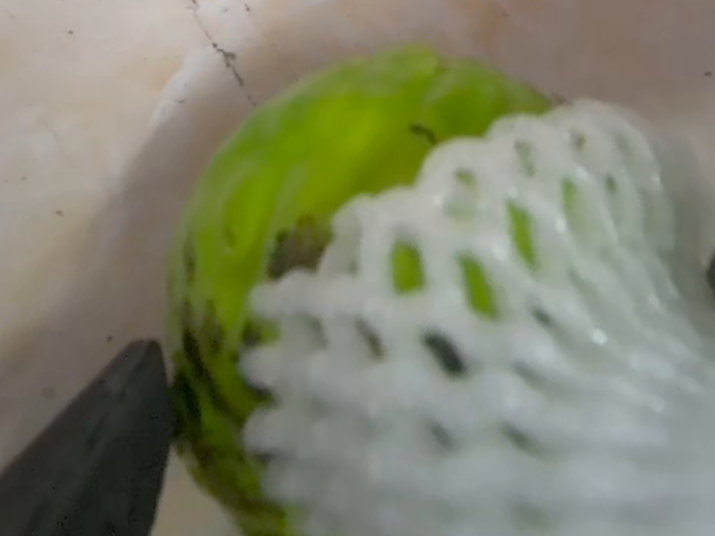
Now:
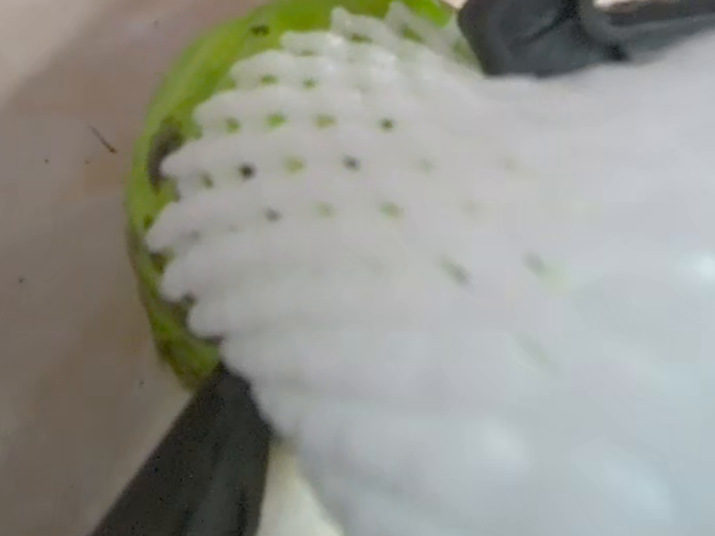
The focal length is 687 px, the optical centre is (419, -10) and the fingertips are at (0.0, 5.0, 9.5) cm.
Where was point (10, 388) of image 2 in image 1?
[60, 102]
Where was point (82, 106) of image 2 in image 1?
out of view
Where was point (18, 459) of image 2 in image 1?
[65, 148]
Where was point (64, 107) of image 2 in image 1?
out of view
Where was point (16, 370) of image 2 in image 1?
[65, 90]
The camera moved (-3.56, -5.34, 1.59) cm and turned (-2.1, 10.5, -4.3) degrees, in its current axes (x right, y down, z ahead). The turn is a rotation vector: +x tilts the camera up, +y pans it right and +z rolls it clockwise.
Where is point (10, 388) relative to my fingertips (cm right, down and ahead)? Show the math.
In image 1: (60, 102)
Lens distortion: small
Corrected for the turn = (60, 102) rotated by (2.1, -10.5, 4.3) degrees = (-125, 53)
Shift in y = 53 - 388 = -335 px
Pixels from centre = 53 - (-10) = 63 px
Depth = (focal length · move down - pixels from centre · move ahead) / shift = (687 · (-5.34) - 63 · 1.59) / (-335) = (-3668.58 - 100.17) / (-335) = -3768.75 / (-335) = 11.2 cm
Right of the camera ≈ -6.7 cm
Down from the camera ≈ 6.1 cm
Offset = (right, down, depth) - fingertips = (-6.7, 6.1, 11.2) - (0.0, 5.0, 9.5) = (-6.7, 1.1, 1.7) cm
Would the fingertips close on that exact spot? no
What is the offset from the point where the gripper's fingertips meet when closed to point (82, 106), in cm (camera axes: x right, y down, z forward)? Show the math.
In image 1: out of view, so can't triangulate
Depth by eye ≈ 14.5 cm
Right of the camera = (x - centre x) · depth / focal length = (82 - 419) · 14.5 / 687 = -7.1 cm
Down from the camera = (y - centre y) · depth / focal length = (106 - (-10)) · 14.5 / 687 = 2.4 cm
Offset = (right, down, depth) - fingertips = (-7.1, 2.4, 14.5) - (0.0, 5.0, 9.5) = (-7.1, -2.6, 5.0) cm
Would the fingertips close on that exact spot? no
